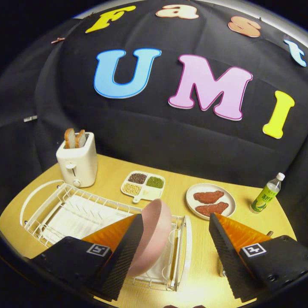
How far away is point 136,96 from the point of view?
0.575 metres

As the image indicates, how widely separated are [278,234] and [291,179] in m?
0.586

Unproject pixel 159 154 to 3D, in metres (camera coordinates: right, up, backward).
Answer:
(0.028, -0.001, -0.691)

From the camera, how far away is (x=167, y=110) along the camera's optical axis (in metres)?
0.584

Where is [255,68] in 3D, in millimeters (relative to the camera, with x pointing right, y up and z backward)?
(442, 480, -401)

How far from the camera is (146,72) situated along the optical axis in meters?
0.515

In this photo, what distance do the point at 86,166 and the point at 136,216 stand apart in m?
0.377

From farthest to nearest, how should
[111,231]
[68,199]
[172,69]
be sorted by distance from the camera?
[172,69]
[68,199]
[111,231]

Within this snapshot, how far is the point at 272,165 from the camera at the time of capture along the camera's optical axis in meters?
0.621

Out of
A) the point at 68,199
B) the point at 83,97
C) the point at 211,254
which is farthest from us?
the point at 83,97

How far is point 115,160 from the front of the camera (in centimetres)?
68.0

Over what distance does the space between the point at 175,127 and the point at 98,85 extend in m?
0.453

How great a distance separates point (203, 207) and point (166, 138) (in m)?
0.386

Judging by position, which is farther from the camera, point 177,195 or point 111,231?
point 177,195

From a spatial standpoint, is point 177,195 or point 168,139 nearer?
point 177,195

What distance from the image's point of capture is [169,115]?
0.593m

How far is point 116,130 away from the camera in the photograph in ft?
2.198

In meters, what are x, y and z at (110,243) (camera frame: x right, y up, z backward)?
(-0.037, -0.076, -0.081)

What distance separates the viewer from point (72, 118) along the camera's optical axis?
26.80 inches

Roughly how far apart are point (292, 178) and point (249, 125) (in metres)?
0.573

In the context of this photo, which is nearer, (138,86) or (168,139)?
(138,86)

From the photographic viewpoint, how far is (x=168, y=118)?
1.977 feet

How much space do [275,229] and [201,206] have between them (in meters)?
0.332
